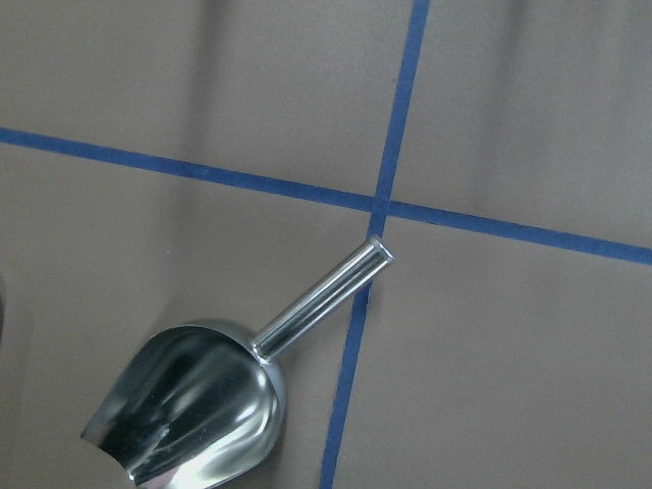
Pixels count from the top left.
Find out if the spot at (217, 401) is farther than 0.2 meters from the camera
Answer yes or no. yes
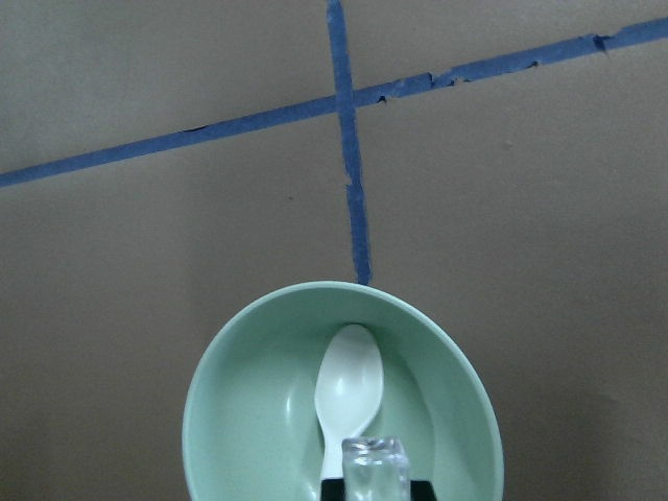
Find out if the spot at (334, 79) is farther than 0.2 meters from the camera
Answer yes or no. yes
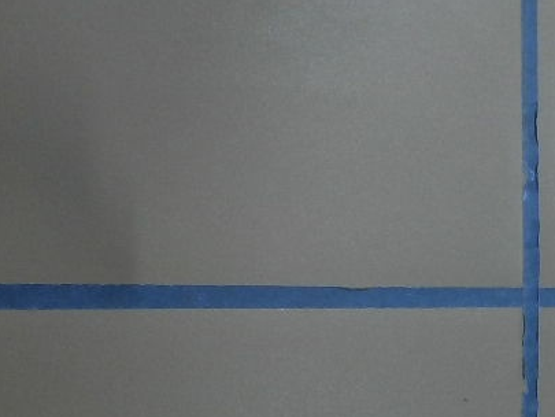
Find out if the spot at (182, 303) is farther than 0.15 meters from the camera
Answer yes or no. yes
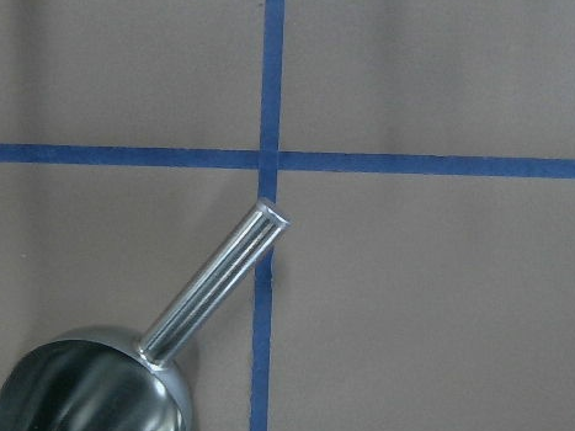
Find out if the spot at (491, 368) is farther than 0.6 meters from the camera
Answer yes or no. no
